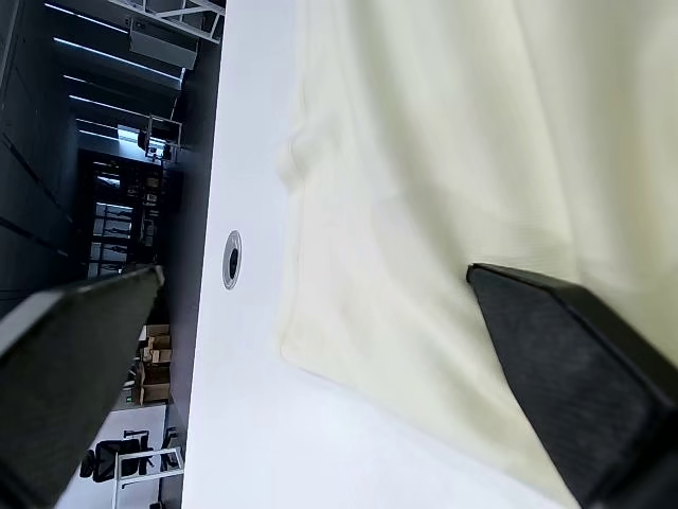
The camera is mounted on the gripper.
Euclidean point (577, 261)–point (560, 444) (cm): 4.9
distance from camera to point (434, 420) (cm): 11.6
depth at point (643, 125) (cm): 8.0
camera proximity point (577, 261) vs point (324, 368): point (577, 261)
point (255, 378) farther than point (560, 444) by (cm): 21.6
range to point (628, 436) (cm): 4.9
